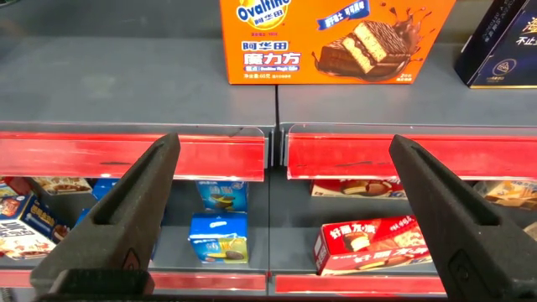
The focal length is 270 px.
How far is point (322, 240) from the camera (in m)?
0.505
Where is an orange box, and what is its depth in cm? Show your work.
Position in the image: (336, 38)
Opposite edges: (223, 42), (434, 42)
Apparent span = 434 - 223 = 211 px
Real span ≈ 18.0 cm
Depth = focal length * real span / apparent span = 270 * 18.0 / 211 = 23.0 cm
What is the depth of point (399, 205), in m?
0.635
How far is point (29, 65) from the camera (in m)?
0.282
